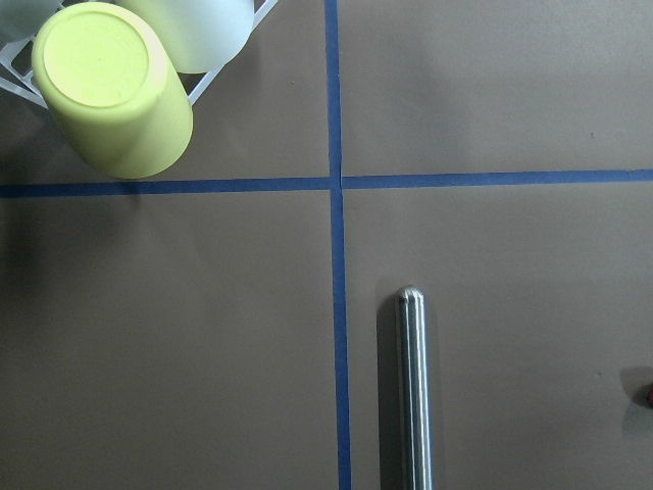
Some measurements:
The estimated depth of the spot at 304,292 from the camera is thirty-seven centimetres.
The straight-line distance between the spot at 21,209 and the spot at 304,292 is twenty-two centimetres.
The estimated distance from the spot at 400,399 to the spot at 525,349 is eleven centimetres.
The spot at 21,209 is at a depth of thirty-six centimetres.
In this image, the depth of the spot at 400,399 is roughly thirty-six centimetres.
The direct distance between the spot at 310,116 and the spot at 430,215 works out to twelve centimetres.
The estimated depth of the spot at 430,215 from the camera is thirty-seven centimetres.
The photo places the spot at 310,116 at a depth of thirty-seven centimetres.
